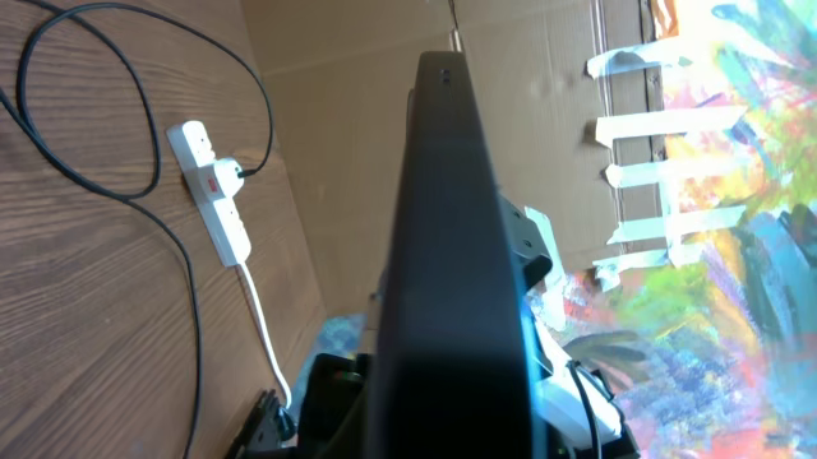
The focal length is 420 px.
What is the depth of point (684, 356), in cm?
103.4
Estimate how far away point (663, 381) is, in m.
1.05
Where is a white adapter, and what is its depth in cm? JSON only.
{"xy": [211, 174], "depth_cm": 53.2}
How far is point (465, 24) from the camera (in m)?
0.86
